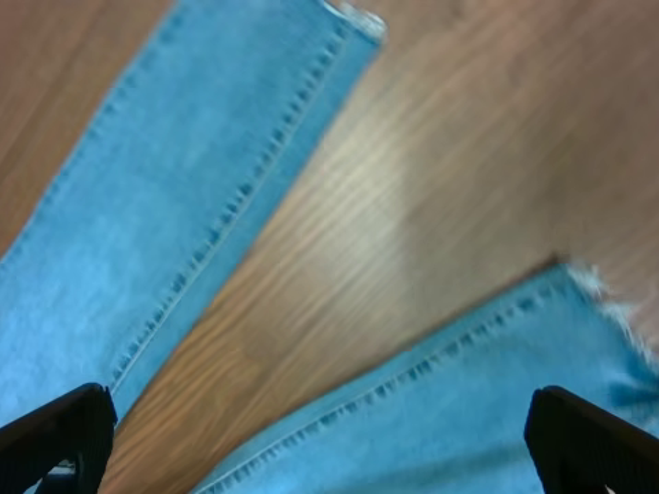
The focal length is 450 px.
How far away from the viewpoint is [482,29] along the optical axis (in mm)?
272

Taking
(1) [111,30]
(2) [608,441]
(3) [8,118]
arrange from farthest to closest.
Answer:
(3) [8,118] → (1) [111,30] → (2) [608,441]

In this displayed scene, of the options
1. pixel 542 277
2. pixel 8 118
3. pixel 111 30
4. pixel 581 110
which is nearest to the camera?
pixel 581 110

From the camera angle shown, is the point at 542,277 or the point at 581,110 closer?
the point at 581,110

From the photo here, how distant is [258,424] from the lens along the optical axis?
0.37 metres

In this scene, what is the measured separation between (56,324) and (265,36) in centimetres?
31.0

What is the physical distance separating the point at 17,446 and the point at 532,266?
0.950 feet

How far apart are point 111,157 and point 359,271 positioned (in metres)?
0.22

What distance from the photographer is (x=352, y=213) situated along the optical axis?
0.31 meters

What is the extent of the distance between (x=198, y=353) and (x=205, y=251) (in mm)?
87

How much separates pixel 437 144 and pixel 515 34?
0.255 ft

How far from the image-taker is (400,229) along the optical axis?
0.31m

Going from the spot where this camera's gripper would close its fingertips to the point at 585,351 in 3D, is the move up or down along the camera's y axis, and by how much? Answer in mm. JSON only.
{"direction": "down", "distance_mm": 35}

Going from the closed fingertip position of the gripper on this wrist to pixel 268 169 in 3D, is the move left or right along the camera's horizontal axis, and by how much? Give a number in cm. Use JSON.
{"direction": "left", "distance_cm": 4.2}

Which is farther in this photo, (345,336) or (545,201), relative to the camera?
(345,336)

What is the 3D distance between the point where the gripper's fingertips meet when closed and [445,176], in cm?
22.9

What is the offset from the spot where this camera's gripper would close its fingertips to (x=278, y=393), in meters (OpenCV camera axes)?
(-0.039, 0.083, 0.261)

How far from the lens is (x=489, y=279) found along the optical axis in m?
0.30

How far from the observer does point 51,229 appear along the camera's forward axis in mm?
377

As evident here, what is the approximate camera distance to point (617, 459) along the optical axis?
6.9 cm

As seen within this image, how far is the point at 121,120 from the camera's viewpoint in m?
0.34

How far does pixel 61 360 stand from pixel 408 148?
360 millimetres

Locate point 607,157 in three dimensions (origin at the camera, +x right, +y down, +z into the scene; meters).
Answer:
(0.168, -0.054, 0.270)

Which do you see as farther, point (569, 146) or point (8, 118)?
point (8, 118)

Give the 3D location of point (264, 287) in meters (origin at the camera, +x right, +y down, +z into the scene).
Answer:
(-0.050, 0.031, 0.340)

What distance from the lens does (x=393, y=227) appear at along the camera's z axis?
1.012 ft

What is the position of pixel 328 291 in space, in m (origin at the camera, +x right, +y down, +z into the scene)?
(-0.001, 0.033, 0.329)
